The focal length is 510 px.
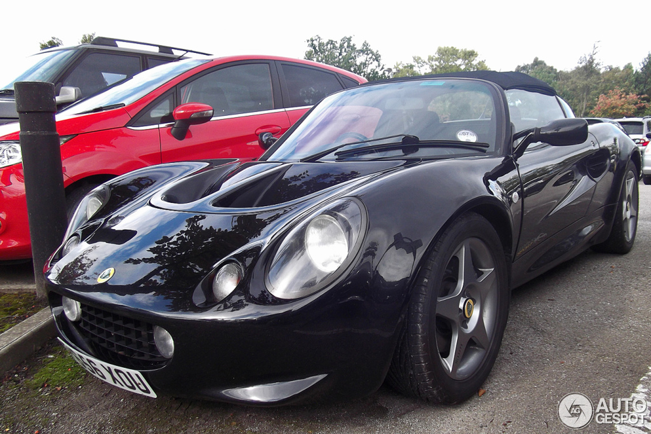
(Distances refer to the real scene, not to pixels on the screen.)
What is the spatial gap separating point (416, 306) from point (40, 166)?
7.24 ft

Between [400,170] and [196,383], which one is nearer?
[196,383]

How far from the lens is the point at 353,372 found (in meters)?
1.55

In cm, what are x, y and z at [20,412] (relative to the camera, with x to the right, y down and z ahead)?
(-114, 73, 190)

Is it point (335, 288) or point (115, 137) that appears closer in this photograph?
point (335, 288)

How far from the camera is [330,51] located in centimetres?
5138

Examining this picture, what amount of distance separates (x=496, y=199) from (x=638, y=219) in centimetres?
357

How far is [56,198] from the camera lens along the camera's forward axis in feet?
9.20

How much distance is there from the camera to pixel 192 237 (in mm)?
1759

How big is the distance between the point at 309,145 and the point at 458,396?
147cm

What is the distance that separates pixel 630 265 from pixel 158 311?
334 centimetres

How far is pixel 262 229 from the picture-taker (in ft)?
5.56

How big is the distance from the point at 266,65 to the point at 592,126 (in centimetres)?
264

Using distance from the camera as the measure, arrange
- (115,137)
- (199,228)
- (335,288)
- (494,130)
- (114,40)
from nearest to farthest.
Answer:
(335,288)
(199,228)
(494,130)
(115,137)
(114,40)

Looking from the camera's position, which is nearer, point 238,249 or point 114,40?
point 238,249

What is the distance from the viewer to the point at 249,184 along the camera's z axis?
85.6 inches

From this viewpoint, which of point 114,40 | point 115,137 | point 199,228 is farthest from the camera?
point 114,40

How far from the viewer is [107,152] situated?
11.2 feet

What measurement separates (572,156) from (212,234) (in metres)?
2.12

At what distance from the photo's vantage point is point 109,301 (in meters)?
1.58

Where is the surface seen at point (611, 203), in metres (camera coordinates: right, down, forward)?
(1.92, -0.09, 3.41)

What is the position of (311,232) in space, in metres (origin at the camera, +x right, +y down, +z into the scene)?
(-0.04, 0.05, 1.59)

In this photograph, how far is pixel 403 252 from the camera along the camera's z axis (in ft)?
5.21
